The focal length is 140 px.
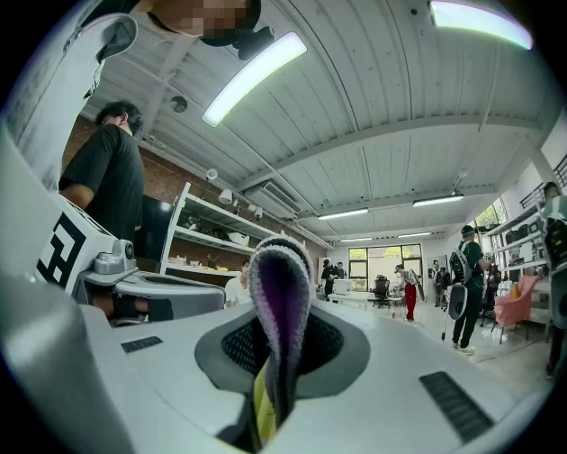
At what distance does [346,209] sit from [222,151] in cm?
321.3

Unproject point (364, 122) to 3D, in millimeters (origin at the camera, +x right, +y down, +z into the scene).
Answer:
(1085, -1428, 1398)

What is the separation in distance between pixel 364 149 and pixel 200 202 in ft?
8.589

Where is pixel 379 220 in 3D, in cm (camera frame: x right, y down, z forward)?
(322.4, -23.3, 398.7)

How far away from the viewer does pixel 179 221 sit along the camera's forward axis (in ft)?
5.219

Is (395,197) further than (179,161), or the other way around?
(395,197)

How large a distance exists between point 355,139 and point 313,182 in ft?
4.563

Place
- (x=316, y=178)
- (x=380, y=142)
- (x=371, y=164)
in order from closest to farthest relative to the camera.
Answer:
(x=380, y=142) < (x=371, y=164) < (x=316, y=178)

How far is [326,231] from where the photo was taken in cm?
566.3

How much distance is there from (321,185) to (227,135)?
2.114 metres

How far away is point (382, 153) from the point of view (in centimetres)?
179.2

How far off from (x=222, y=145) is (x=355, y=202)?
334.3 centimetres

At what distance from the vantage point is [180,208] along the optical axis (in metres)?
1.448

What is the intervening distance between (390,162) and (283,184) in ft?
7.245

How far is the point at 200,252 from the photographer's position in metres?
2.137

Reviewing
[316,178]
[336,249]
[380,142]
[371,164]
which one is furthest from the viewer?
[336,249]

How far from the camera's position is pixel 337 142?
5.511 feet

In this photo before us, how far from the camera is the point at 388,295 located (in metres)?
4.071

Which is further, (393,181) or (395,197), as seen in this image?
(395,197)

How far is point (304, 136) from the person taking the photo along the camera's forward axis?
181.8 centimetres

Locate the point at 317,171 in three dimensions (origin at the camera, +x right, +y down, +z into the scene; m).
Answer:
(0.662, -1.093, 2.514)

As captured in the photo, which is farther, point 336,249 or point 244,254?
point 336,249

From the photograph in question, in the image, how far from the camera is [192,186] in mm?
2143
